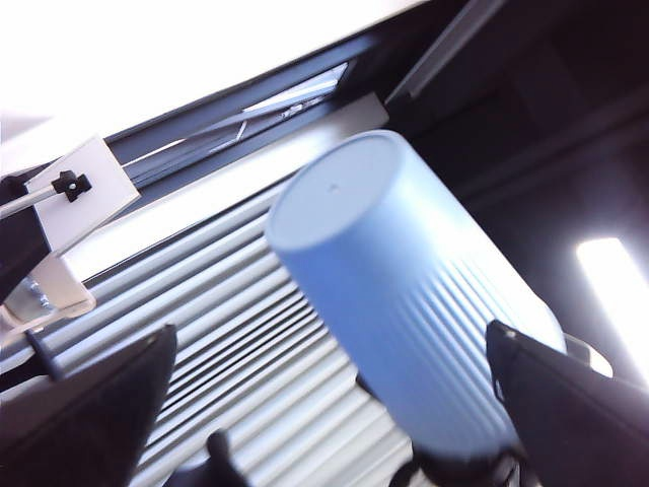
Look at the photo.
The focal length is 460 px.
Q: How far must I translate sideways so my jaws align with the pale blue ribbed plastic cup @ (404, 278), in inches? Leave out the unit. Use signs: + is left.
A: -1.1
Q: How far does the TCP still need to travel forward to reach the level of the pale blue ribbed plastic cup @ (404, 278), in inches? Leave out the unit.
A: 1.8
